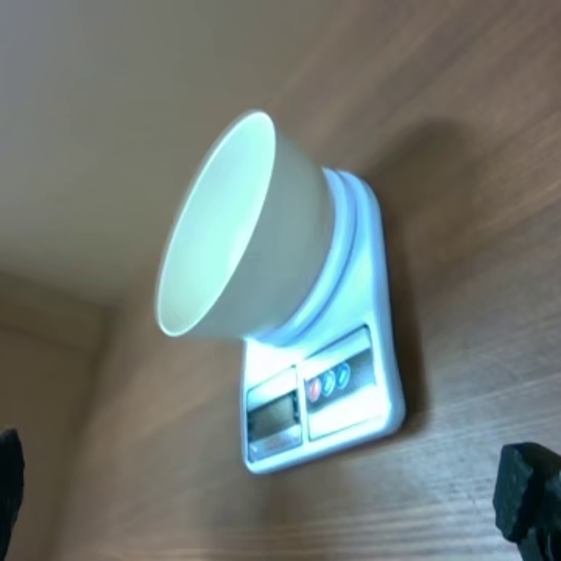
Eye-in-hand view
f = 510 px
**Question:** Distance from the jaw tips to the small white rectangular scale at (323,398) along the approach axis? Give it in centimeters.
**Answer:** 18.5 centimeters.

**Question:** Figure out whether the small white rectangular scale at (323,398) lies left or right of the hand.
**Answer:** Right.

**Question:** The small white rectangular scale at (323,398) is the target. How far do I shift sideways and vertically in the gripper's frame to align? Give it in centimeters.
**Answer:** Right 3.4 centimeters and down 12.7 centimeters.

